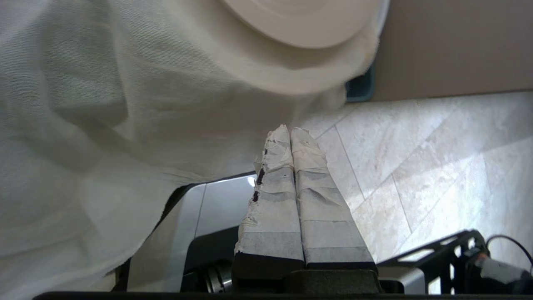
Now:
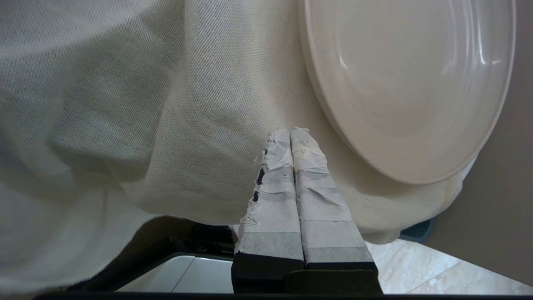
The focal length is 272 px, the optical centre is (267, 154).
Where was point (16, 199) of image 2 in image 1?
[49, 162]
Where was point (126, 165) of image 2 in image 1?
[110, 109]
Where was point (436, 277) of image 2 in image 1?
[427, 141]
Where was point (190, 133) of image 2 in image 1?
[142, 64]
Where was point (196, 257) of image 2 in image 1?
[208, 183]
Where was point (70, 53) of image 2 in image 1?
[30, 33]
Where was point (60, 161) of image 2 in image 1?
[63, 121]
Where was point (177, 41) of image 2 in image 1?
out of view
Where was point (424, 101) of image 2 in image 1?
out of view
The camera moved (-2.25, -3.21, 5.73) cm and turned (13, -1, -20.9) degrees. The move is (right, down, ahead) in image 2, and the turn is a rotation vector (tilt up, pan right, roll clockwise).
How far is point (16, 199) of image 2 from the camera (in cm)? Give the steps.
Same point in image 1: (49, 162)
Lens distortion: small
Corrected for the turn = (49, 162) rotated by (-13, 1, 20.9) degrees = (57, 145)
Parallax in y = 145 − 199 = -54 px
Pixels from centre = 145 − 154 = -9 px
Depth = (focal length × move down − pixels from centre × move ahead) ÷ parallax = (272 × (-3.21) − (-9) × 5.73) ÷ (-54) = (-873.12 − (-51.57)) ÷ (-54) = -821.55 ÷ (-54) = 15.2 cm
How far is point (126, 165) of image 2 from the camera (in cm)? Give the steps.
Same point in image 1: (110, 109)
Lens distortion: small
Corrected for the turn = (110, 109) rotated by (-13, 1, 20.9) degrees = (136, 120)
Parallax in y = 120 − 165 = -45 px
Pixels from centre = 120 − 154 = -34 px
Depth = (focal length × move down − pixels from centre × move ahead) ÷ parallax = (272 × (-3.21) − (-34) × 5.73) ÷ (-45) = (-873.12 − (-194.82)) ÷ (-45) = -678.3 ÷ (-45) = 15.1 cm
